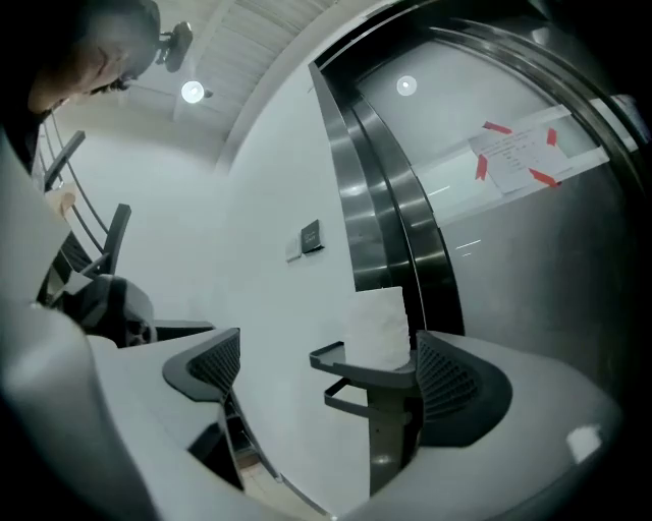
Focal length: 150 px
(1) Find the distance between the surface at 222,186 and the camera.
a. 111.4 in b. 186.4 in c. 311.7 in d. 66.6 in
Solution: a
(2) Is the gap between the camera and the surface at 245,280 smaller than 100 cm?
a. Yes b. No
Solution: a
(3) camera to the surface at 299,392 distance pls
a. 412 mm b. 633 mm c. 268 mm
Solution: a
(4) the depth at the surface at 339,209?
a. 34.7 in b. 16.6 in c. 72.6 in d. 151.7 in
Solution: b
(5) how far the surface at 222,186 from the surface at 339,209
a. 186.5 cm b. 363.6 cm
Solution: b
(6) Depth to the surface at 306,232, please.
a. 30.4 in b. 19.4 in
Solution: b
